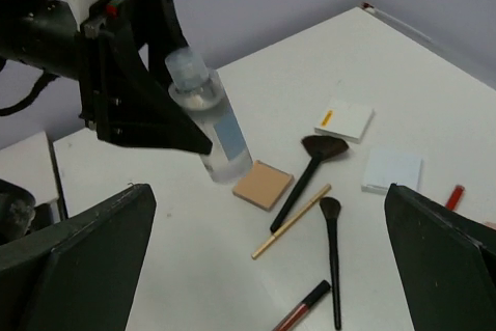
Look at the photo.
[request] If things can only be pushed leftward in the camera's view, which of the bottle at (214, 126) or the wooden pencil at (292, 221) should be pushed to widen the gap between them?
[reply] the bottle
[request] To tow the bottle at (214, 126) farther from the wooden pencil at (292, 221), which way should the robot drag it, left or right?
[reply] left
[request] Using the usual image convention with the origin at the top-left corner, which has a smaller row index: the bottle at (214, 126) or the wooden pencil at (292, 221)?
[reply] the bottle
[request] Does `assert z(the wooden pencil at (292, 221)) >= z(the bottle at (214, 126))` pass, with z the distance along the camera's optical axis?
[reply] yes
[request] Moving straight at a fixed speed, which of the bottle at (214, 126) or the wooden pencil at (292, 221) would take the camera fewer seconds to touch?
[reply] the bottle
